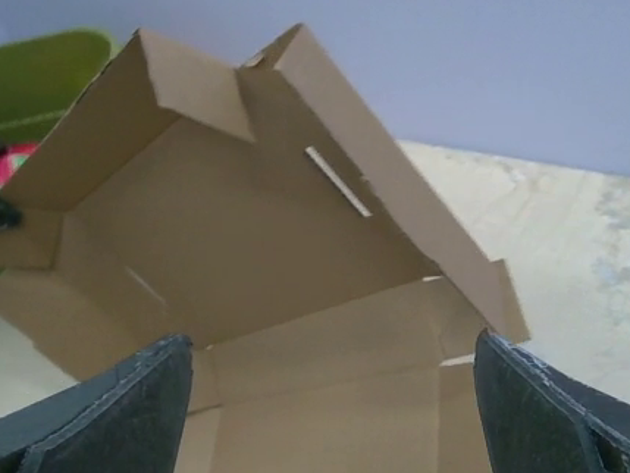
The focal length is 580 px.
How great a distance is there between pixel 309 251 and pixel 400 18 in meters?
0.349

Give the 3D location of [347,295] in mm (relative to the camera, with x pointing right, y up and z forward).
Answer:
(24, -45, 431)

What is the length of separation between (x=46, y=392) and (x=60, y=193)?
26.9cm

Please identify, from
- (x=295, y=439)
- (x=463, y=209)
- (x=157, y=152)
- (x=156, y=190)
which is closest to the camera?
(x=157, y=152)

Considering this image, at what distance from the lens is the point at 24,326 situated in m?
0.481

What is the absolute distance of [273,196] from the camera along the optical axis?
38.1cm

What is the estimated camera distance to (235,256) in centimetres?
44.6

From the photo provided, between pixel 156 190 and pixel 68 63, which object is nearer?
pixel 156 190

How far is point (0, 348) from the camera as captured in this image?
0.654 meters

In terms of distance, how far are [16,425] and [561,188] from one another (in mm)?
681

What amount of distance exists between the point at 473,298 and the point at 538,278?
1.038 ft

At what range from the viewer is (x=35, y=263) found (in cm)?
48.6

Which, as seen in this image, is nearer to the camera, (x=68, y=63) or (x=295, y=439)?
(x=295, y=439)

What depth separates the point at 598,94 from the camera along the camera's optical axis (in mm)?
609

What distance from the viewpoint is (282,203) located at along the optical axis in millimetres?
383

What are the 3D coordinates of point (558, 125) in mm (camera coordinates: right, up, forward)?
(278, 126, 656)

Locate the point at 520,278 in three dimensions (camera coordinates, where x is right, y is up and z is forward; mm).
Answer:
(219, -45, 605)

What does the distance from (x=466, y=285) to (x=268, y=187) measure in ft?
0.462

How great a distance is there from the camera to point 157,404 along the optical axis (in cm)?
12.0

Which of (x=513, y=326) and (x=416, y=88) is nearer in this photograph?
(x=513, y=326)

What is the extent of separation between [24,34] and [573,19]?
792 millimetres

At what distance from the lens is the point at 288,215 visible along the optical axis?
0.390 metres

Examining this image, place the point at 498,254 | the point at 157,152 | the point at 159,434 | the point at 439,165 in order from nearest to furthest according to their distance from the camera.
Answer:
the point at 159,434 → the point at 157,152 → the point at 498,254 → the point at 439,165
